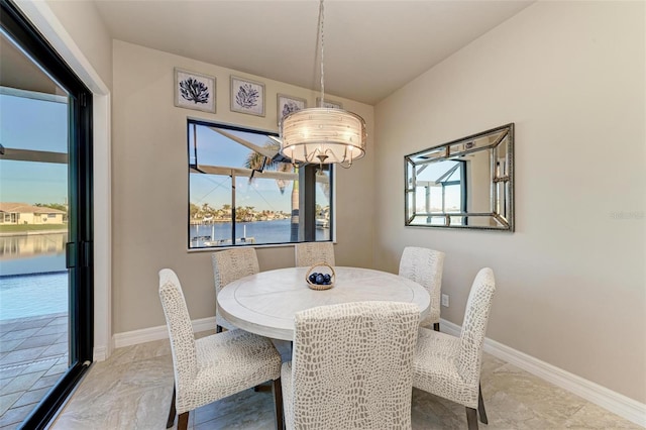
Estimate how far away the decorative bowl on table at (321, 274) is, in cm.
186.1
